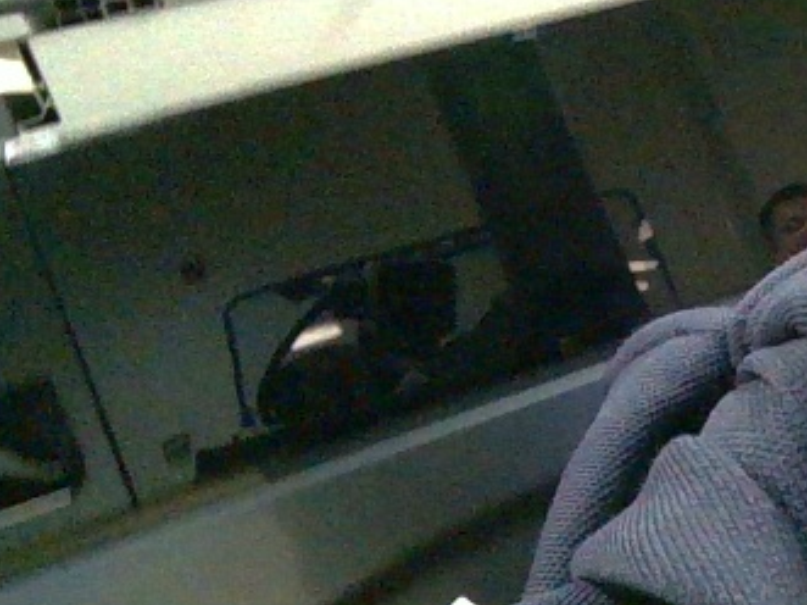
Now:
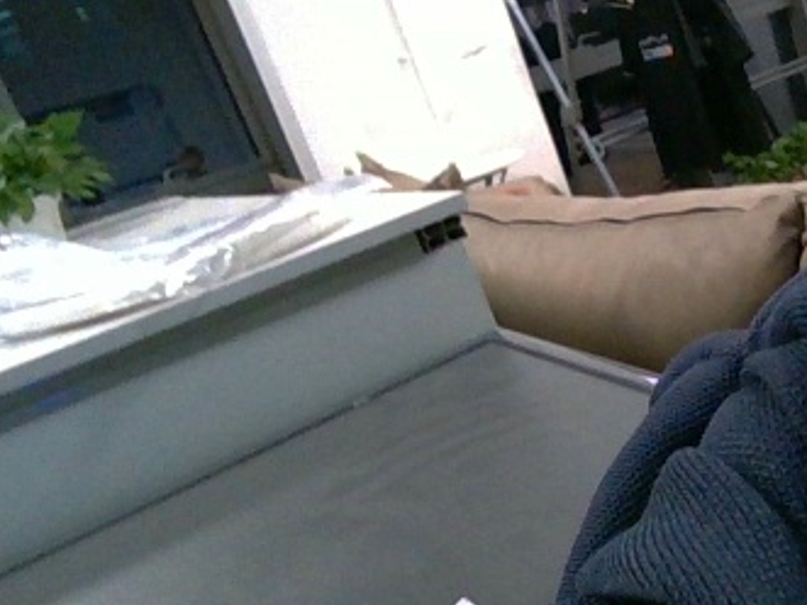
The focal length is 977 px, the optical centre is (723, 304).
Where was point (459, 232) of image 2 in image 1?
out of view
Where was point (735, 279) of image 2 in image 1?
out of view
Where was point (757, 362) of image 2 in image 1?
on the gripper
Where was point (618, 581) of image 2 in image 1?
on the gripper
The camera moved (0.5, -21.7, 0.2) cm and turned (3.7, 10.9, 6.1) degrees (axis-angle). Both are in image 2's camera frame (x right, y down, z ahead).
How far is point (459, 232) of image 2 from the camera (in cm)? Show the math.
In image 1: out of view, so can't triangulate
Depth by eye: about 81.1 cm
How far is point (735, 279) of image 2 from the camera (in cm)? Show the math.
In image 1: out of view, so can't triangulate
Depth by eye: about 80.8 cm
